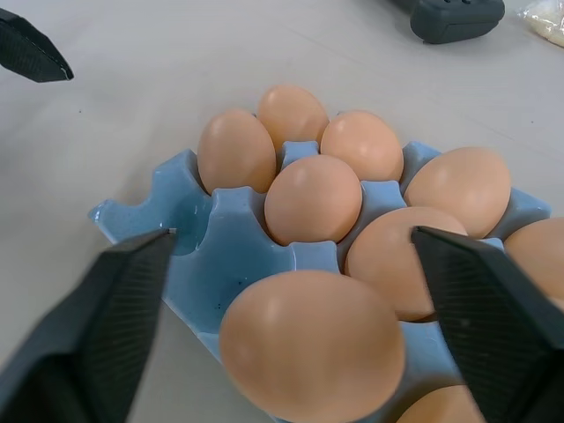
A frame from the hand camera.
**Where in the image do you see an egg, and how far from the camera (in centimetres)? Return JSON.**
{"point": [313, 358], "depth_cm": 8.4}

**Estimate depth: the spot at <126, 404>. Use centimetres. Return JSON.**
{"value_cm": 6.9}

